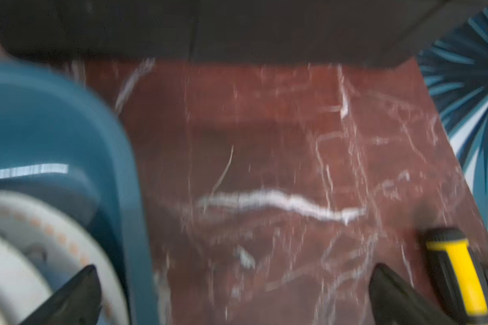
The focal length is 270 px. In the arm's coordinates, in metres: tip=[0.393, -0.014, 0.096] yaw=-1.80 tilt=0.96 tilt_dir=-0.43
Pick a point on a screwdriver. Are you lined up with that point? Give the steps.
Screwdriver: pixel (459, 274)
Going straight down, the gripper lands at: (198, 273)
Gap right in the image ≈ 0.179 m
Gap up in the image ≈ 0.001 m
Image right, in the arm's axes = (cos(yaw), sin(yaw)) = (cos(-1.80), sin(-1.80)) = (-0.227, -0.974)
Image up, in the arm's axes = (-sin(yaw), cos(yaw)) = (0.974, -0.227)
Move = gap right × image right + gap up × image up = 0.179 × (-0.227, -0.974) + 0.001 × (0.974, -0.227) = (-0.040, -0.175) m
Goal = tip + move = (0.393, -0.014) + (-0.040, -0.175) = (0.353, -0.189) m
Length of the move = √((-0.040)² + (-0.175)²) = 0.180 m
Lined up (within 0.02 m)? 0.180 ≥ 0.02, so no
